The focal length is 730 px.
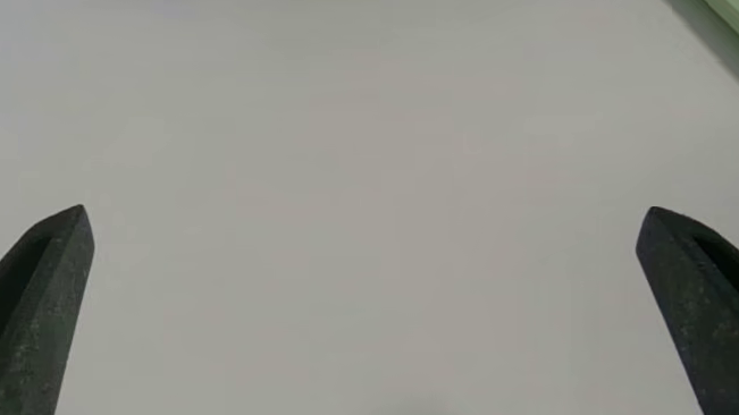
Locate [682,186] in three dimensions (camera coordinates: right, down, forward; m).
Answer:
(0.106, -0.007, 0.259)

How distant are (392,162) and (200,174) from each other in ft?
0.26

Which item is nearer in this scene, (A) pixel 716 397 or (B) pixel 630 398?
(A) pixel 716 397

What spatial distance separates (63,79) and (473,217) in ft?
0.75

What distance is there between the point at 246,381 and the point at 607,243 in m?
0.12

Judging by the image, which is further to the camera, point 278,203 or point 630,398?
point 278,203

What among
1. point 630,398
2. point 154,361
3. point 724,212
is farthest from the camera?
point 724,212

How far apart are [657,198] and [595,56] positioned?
8.9 centimetres

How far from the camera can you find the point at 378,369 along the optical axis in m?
0.22

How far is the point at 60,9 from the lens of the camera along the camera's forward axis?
0.42 m

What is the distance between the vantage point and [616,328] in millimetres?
219

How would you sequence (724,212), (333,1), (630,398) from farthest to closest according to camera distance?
(333,1), (724,212), (630,398)

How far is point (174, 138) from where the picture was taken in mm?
314

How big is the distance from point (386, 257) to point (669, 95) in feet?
0.44

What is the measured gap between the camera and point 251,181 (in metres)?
0.29

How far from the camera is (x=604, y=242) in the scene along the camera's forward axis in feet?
0.80

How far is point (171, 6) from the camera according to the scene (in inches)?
16.02

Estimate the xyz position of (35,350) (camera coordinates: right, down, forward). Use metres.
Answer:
(-0.044, 0.019, 0.092)

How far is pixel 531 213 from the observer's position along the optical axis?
25.8 centimetres

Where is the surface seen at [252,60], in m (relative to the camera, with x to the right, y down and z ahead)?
(-0.057, -0.070, 0.353)

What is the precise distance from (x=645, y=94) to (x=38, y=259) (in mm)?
255

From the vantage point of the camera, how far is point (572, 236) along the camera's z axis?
0.25 m

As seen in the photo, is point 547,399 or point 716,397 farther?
point 547,399
